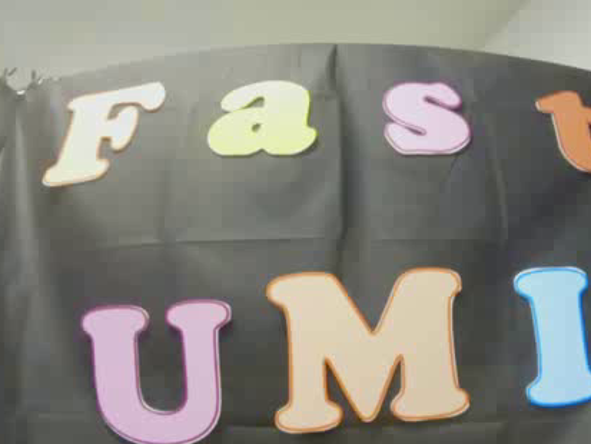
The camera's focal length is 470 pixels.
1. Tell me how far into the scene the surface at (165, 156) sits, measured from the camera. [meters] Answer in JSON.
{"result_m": 1.034}
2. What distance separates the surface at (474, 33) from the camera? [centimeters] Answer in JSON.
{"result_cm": 172.6}
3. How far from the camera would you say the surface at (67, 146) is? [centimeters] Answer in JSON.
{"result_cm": 109.4}
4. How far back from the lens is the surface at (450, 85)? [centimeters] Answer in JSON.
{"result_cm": 110.2}
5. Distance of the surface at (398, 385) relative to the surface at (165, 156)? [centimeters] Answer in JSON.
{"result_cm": 74.3}
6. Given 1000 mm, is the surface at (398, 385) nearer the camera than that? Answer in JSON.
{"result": true}
